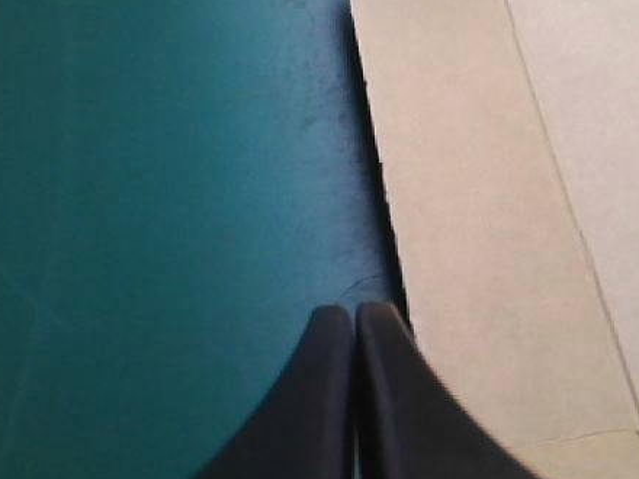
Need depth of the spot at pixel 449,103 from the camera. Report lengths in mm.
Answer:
349mm.
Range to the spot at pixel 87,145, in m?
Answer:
0.357m.
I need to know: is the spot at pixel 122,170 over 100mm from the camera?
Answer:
Yes.
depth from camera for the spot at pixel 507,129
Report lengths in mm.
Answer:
347mm.
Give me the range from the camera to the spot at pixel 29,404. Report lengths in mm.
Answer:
318mm.
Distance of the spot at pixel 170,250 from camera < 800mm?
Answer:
Yes.
